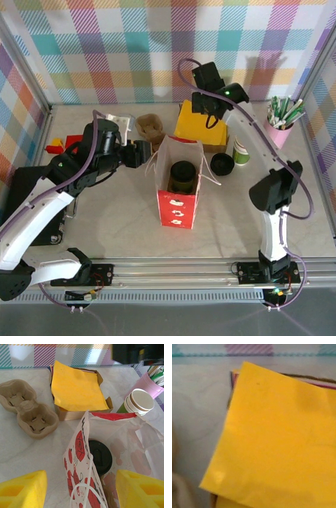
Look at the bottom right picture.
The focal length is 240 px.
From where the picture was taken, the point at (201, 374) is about 44.6 cm away.
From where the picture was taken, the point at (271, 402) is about 34.9 cm away.
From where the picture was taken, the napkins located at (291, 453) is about 33.6 cm away.
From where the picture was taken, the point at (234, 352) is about 46.4 cm away.
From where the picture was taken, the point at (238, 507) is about 31.7 cm away.
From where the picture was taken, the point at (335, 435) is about 33.7 cm away.
